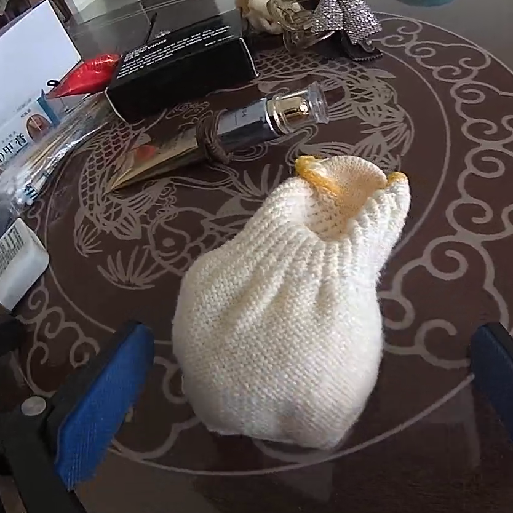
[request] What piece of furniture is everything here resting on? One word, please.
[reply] Table
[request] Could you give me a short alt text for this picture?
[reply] White knitted item between blue gripper jaws
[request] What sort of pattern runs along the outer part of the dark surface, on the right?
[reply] Pale curling scrolls
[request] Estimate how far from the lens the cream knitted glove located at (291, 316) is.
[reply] That's 0.089 m.
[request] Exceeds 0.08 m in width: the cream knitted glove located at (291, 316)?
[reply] No.
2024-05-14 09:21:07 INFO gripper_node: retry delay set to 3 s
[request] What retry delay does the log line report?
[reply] The log line reports a retry delay of 3 s.
